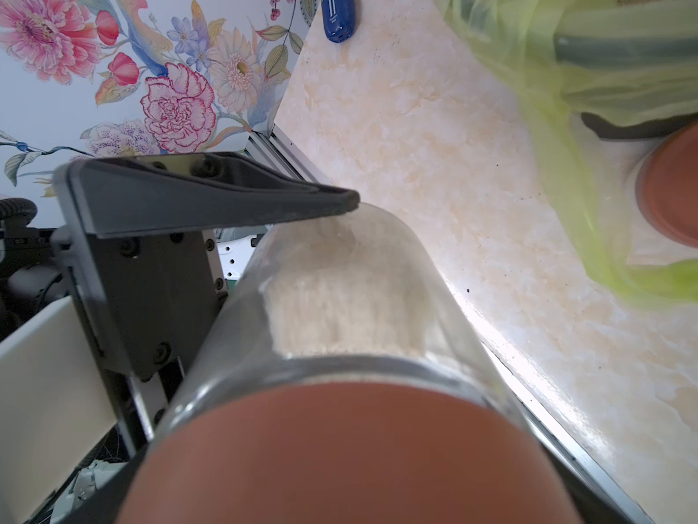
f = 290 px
What distance is the spot at x=555, y=316 from the camera at, in millimetres? Format: JSON
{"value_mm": 342}
I'd like the distance from the camera to the spot at x=29, y=38. Answer in millimetres. Format: JSON
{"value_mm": 359}
For the spot at x=38, y=153 and the spot at x=564, y=259, whose distance to the camera is larger? Format: JSON
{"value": "spot at x=38, y=153"}
